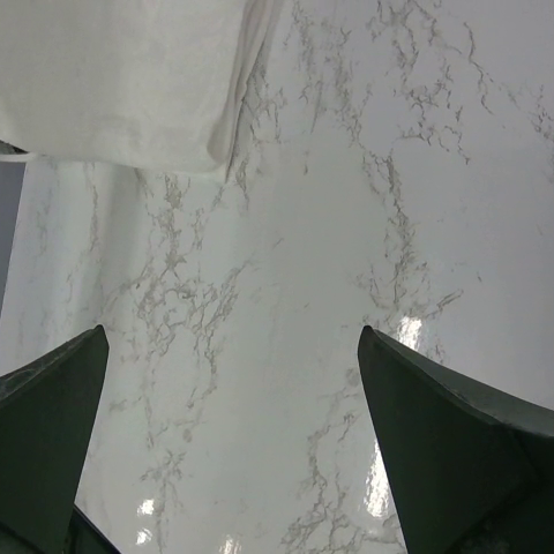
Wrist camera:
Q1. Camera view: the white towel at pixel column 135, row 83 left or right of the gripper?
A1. left

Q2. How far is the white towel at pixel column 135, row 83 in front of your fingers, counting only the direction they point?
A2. 415 millimetres

